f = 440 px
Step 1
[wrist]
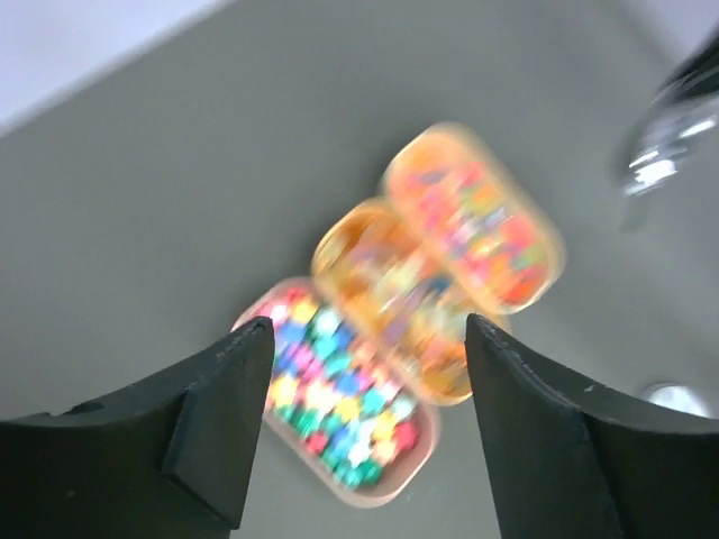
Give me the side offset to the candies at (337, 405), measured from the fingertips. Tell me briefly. 25mm left.
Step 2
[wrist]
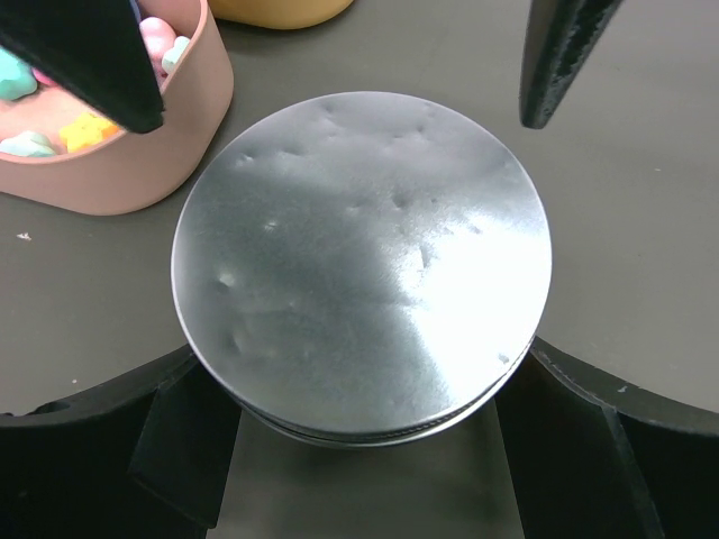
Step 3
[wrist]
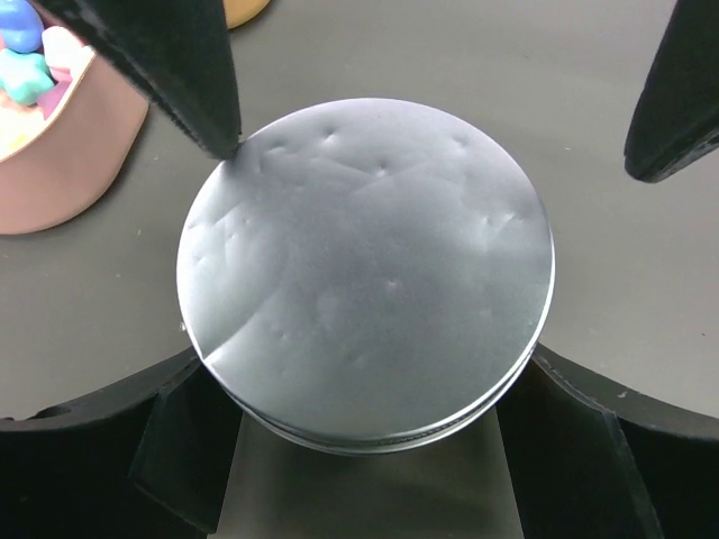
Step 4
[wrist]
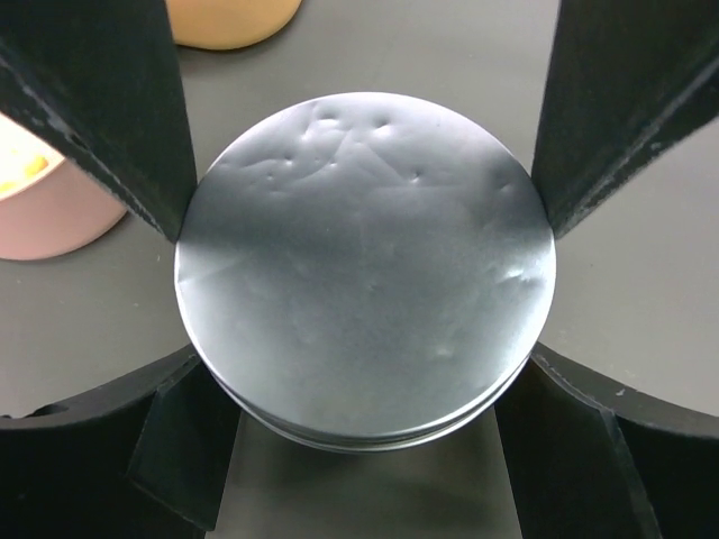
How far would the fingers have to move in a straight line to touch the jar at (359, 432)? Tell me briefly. 71mm, roughly.
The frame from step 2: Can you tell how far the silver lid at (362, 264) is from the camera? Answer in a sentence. The depth is 90mm.
